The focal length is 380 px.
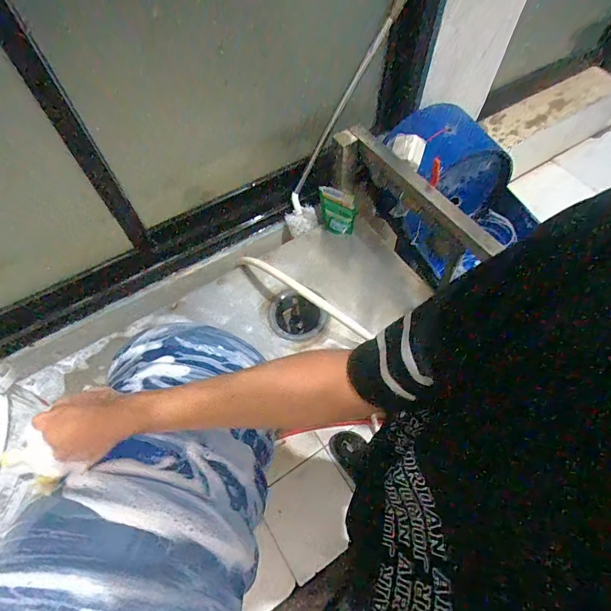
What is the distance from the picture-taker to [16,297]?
0.771m

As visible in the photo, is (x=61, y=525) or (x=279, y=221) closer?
(x=61, y=525)

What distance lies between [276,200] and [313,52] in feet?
1.162

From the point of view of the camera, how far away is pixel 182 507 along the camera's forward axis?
13.73 inches

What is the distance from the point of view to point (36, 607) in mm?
275

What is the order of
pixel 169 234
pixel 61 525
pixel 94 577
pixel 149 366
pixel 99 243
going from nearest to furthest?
pixel 94 577, pixel 61 525, pixel 149 366, pixel 99 243, pixel 169 234

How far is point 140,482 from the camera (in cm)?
35.0

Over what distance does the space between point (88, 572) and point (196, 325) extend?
302 millimetres

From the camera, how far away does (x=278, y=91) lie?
2.620 feet

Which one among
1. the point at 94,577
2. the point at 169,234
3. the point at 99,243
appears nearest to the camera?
the point at 94,577

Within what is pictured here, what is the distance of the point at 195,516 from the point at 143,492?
2.10 inches

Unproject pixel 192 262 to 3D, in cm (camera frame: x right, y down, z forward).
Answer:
(-27.1, -10.2, 90.7)

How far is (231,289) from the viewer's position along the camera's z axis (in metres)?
0.860

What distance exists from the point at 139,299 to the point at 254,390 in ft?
2.016

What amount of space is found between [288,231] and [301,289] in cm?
27.7

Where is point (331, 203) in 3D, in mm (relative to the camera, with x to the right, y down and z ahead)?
(61, -236, 876)

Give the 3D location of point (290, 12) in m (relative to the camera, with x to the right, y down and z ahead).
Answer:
(-0.022, -0.425, 0.551)

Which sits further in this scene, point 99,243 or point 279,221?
point 279,221

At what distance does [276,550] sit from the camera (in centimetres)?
123.0

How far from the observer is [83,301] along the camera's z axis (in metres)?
0.828

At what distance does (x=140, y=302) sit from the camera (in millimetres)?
874

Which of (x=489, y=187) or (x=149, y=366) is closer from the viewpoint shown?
(x=149, y=366)

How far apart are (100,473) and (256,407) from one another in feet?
0.510
